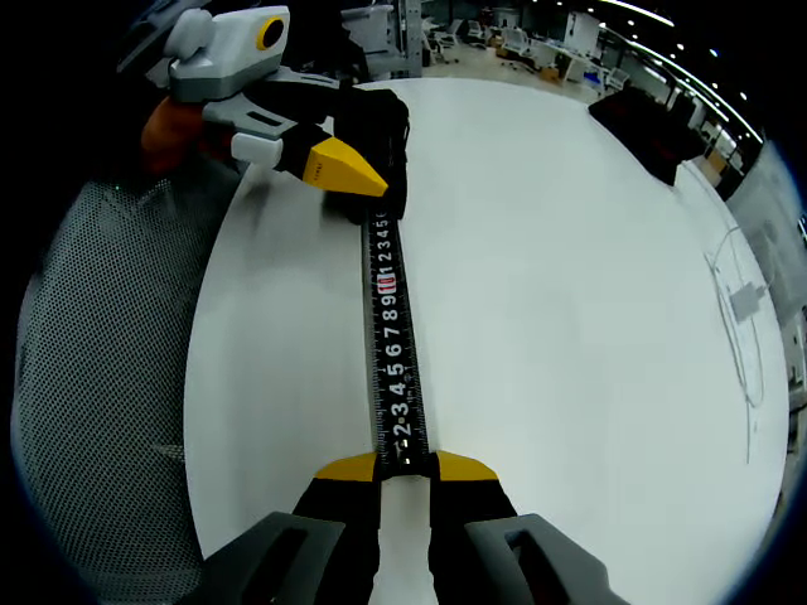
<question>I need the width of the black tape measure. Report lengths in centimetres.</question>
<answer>2.2 centimeters.</answer>
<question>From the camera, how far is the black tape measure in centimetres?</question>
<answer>10.8 centimeters.</answer>
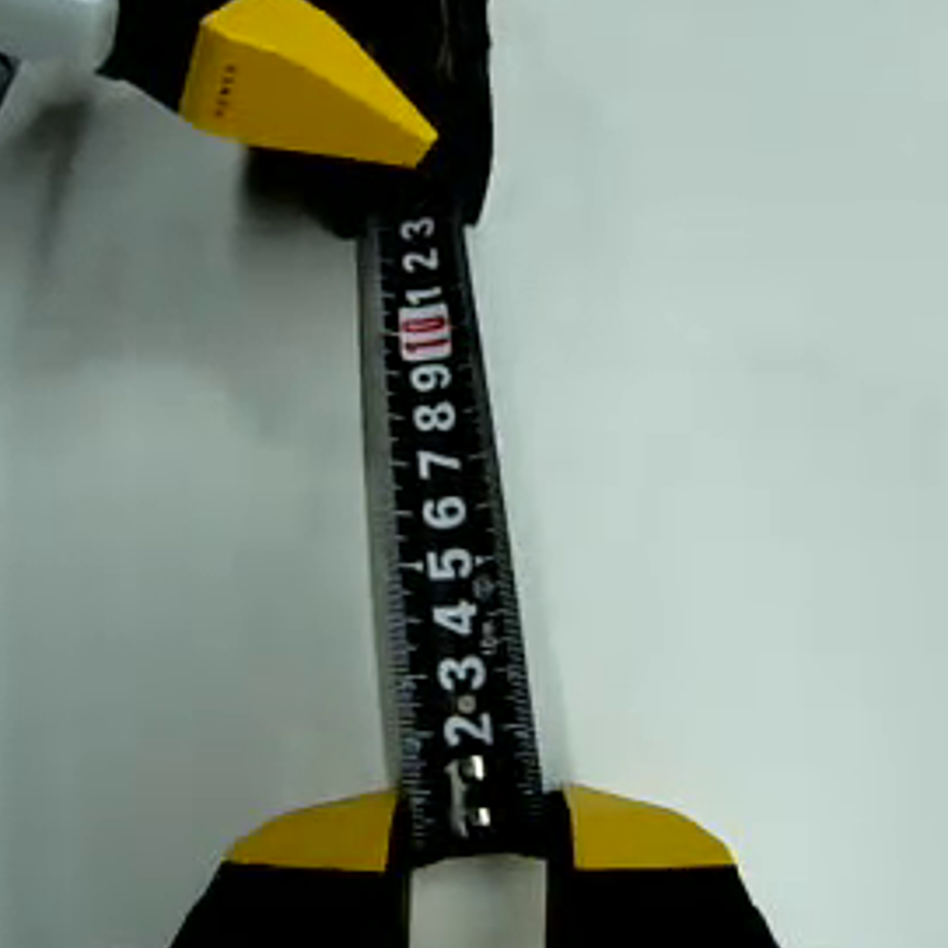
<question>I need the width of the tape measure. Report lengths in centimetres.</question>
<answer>2.3 centimeters.</answer>
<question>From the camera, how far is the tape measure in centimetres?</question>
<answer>10.9 centimeters.</answer>
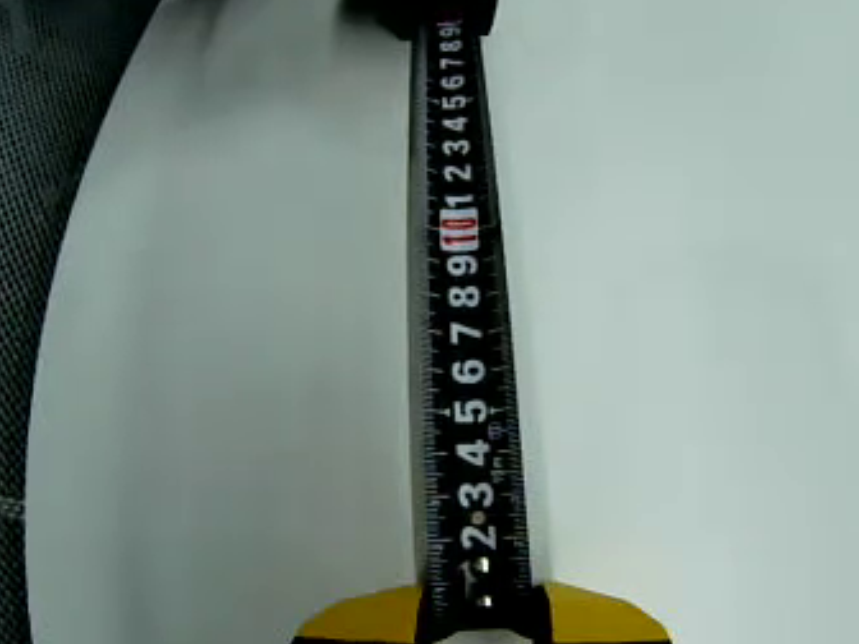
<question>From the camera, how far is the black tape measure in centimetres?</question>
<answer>11.2 centimeters.</answer>
